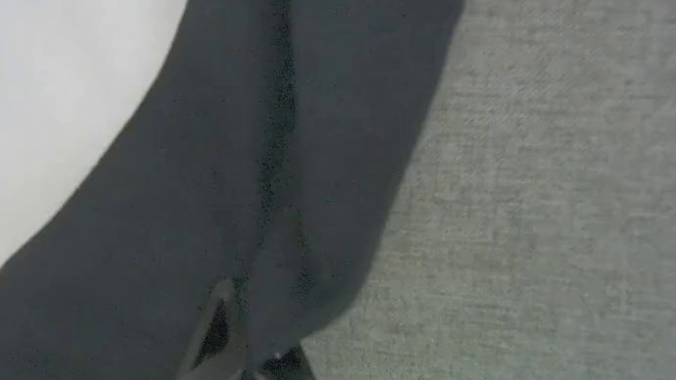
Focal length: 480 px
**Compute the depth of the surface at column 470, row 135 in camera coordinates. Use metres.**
0.111 metres or so.

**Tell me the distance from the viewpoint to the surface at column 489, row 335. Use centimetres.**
Close to 11.1 centimetres.

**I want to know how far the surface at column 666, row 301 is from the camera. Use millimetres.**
I'd estimate 112 millimetres.

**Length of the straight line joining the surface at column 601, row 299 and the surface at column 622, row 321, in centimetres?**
About 0.6 centimetres.

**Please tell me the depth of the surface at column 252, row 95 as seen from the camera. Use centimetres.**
10.7 centimetres from the camera.

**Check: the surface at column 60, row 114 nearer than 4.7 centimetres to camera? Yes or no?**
No.

